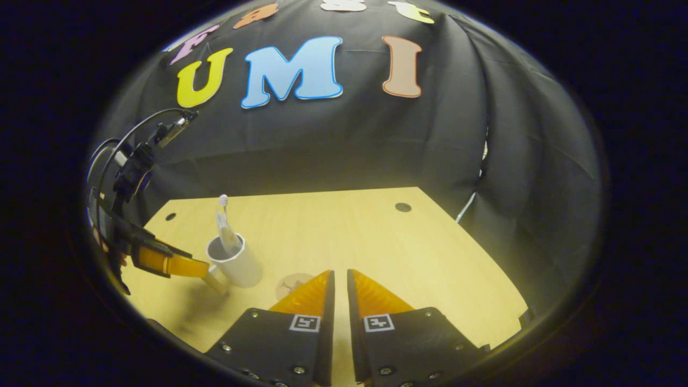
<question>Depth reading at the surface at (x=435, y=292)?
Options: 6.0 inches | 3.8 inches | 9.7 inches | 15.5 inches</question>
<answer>9.7 inches</answer>
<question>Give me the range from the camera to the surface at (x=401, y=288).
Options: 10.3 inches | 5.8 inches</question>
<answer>10.3 inches</answer>
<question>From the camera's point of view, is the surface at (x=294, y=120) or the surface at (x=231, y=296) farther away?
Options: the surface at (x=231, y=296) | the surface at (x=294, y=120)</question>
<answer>the surface at (x=294, y=120)</answer>
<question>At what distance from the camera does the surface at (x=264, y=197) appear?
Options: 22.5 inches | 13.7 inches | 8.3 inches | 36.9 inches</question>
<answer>22.5 inches</answer>
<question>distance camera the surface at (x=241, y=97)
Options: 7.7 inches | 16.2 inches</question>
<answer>16.2 inches</answer>
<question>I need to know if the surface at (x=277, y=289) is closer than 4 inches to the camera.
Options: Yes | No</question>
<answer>No</answer>
